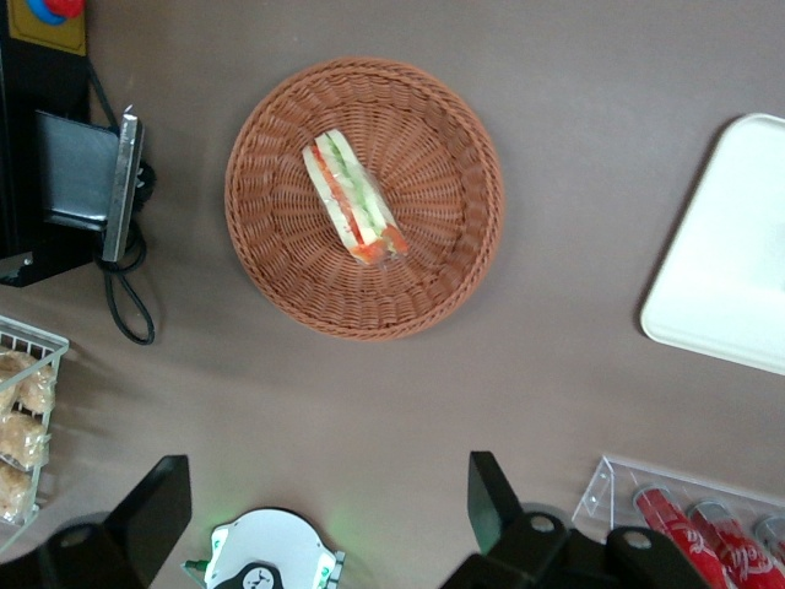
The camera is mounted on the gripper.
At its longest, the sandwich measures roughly 147 mm.
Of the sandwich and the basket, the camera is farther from the basket.
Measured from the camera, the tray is 552 mm away.
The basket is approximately 290 mm in width.
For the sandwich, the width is 52 mm.
